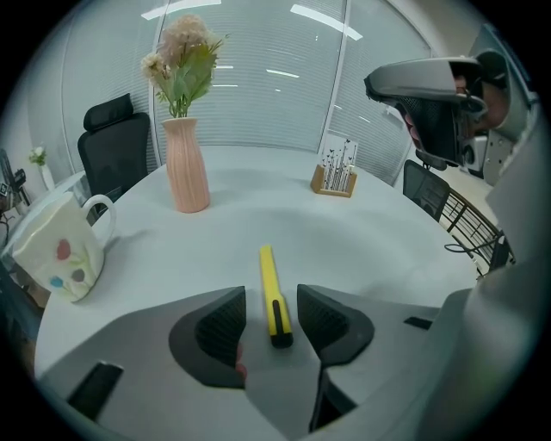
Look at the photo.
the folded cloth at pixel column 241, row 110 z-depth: not found
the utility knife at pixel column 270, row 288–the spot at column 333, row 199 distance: 242 millimetres
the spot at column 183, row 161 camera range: 135 millimetres
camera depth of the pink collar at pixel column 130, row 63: not in this picture
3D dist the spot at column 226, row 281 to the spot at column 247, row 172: 295 millimetres
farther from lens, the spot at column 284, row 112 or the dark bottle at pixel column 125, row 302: dark bottle not visible
